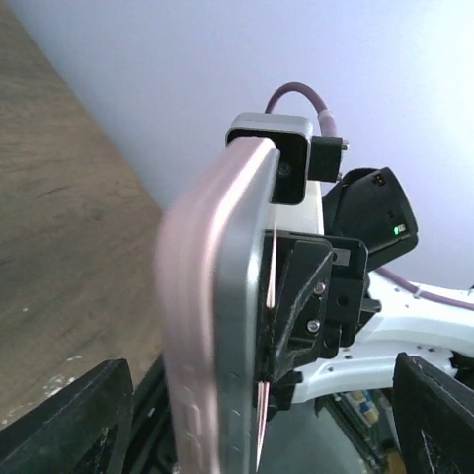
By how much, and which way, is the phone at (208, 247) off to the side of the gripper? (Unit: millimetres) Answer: left by 10 mm
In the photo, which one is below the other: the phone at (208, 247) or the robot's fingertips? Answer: the robot's fingertips
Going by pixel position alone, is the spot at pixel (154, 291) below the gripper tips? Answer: no
